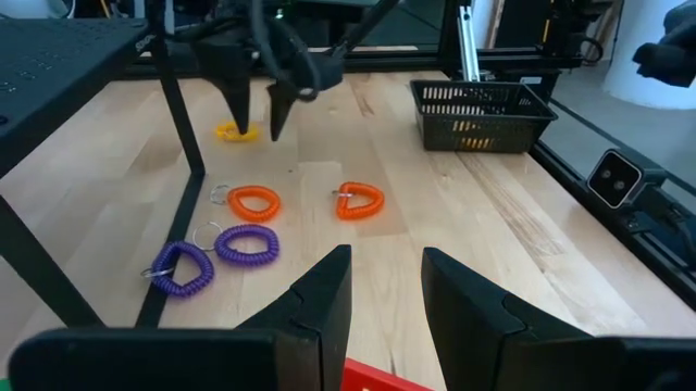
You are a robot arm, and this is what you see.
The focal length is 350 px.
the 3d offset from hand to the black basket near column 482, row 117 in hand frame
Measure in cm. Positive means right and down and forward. 13.6, -0.6, 30.5
